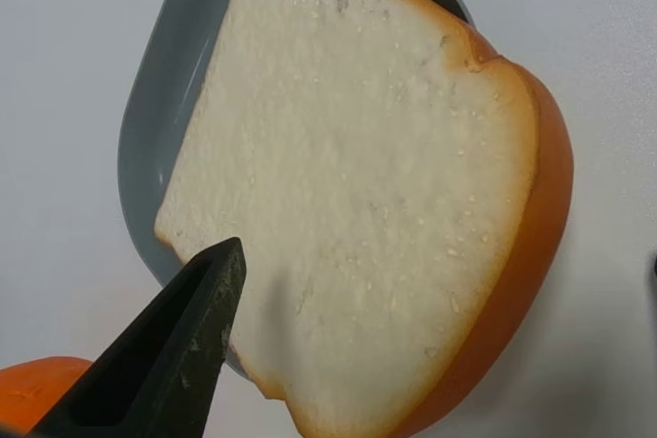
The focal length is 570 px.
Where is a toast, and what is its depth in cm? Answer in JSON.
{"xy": [356, 195], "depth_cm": 13.1}
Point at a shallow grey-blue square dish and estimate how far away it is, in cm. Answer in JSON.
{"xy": [149, 135], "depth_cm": 20.8}
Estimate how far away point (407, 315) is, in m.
0.12
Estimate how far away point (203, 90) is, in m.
0.18
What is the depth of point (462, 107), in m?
0.11
